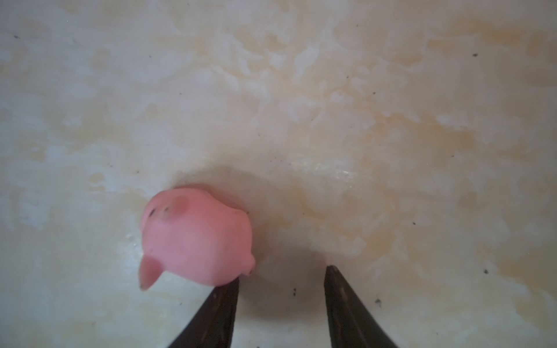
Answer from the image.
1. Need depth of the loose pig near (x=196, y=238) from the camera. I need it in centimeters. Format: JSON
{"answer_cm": 7.5}
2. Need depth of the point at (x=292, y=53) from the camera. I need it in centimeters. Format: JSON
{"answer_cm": 9.2}
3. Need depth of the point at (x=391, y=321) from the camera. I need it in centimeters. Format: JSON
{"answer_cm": 10.5}
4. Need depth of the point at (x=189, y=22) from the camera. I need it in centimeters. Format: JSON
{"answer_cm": 8.8}
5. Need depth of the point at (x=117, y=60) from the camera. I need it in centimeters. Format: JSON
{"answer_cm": 8.8}
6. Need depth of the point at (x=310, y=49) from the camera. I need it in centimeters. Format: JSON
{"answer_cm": 9.2}
